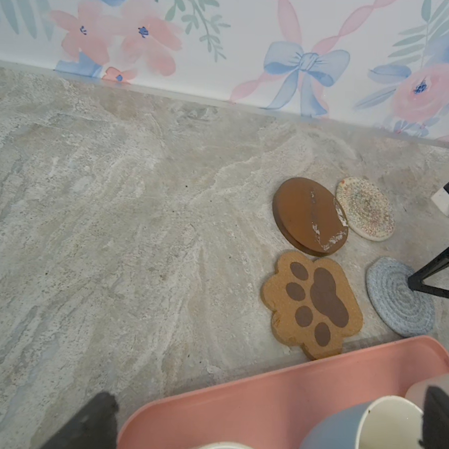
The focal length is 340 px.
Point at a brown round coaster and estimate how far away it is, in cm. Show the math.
Position in the image: (309, 216)
Endpoints: (285, 182), (334, 252)
Size in pixels = √((334 - 285)² + (252 - 182)²) = 85 px
Physical size ≈ 10.4 cm
Depth = focal length · physical size / size in pixels = 340 · 10.4 / 85 = 41.6 cm
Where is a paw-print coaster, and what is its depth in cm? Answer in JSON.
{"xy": [309, 298], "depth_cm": 36.9}
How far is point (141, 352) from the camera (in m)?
0.28
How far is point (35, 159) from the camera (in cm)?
32.9
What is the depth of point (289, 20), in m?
0.45
